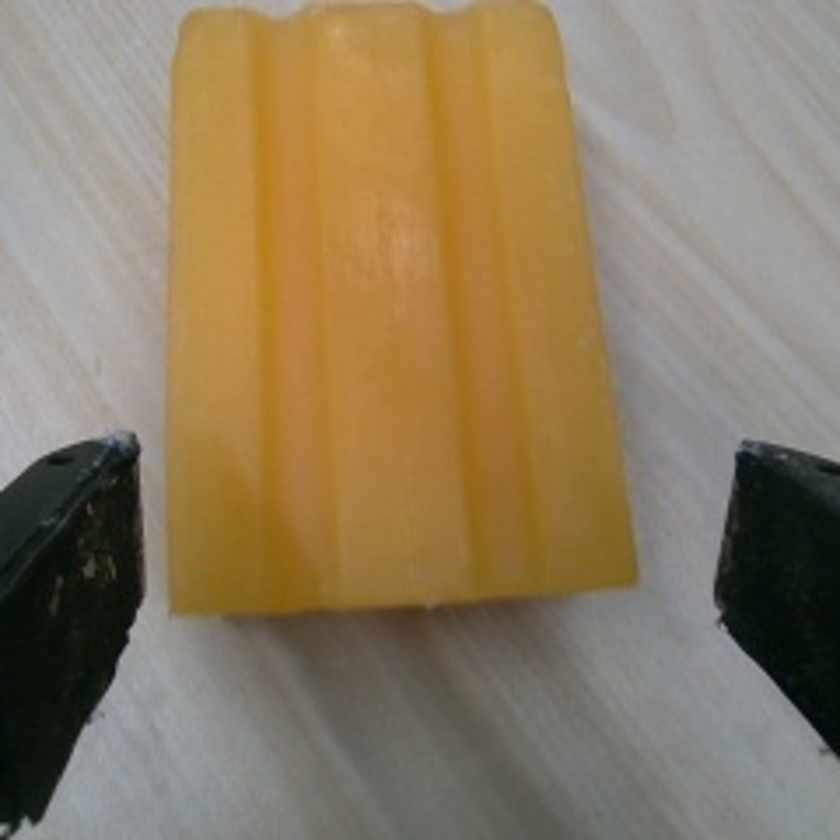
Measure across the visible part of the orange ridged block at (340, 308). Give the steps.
Physical size ≈ 7.1 cm
Endpoints: (168, 314), (595, 300)
Size in the image = sqrt((595 - 168)^2 + (314 - 300)^2) = 427 px
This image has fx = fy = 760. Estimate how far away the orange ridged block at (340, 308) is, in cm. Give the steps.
Depth = focal length * physical size / size in the image = 760 * 7.1 / 427 = 12.6 cm
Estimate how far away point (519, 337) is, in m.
0.13
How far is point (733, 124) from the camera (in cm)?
17.3
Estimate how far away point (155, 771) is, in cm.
13.9
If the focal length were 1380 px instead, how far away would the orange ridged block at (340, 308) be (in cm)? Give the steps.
Depth = focal length * physical size / size in the image = 1380 * 7.1 / 427 = 22.9 cm
